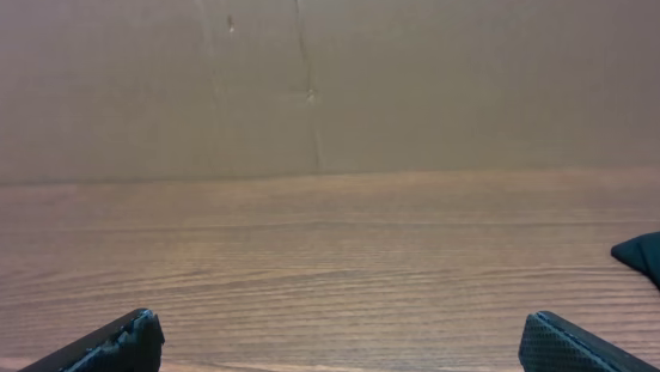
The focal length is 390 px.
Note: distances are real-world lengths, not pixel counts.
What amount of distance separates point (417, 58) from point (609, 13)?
0.250 metres

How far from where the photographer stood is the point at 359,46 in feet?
1.804

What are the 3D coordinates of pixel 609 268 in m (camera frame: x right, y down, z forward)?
(0.274, 0.081, 0.370)

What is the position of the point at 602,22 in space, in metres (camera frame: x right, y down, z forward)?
(0.359, -0.216, 0.498)

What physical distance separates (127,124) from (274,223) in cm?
33.0

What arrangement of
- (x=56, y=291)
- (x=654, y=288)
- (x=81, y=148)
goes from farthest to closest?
(x=81, y=148) > (x=56, y=291) > (x=654, y=288)

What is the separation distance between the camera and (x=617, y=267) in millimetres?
370

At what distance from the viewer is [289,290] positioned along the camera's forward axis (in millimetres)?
391

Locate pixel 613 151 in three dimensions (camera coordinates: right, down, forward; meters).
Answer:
(0.425, -0.052, 0.564)

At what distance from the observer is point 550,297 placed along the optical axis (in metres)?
0.345

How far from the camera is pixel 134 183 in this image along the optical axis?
689 mm

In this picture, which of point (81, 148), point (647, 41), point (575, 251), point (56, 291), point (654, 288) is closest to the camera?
point (654, 288)

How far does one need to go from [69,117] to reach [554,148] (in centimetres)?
78.2

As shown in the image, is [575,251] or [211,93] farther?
[211,93]

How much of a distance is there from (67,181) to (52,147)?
0.212 ft

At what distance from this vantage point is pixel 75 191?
2.231 feet

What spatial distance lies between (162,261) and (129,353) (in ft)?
1.356

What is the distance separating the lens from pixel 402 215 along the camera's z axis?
19.73 inches

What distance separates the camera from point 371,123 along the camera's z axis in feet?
1.956

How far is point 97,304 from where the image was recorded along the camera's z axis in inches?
15.75

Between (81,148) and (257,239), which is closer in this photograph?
(257,239)

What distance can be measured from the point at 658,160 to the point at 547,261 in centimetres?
33.7

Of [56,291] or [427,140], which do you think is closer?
[56,291]
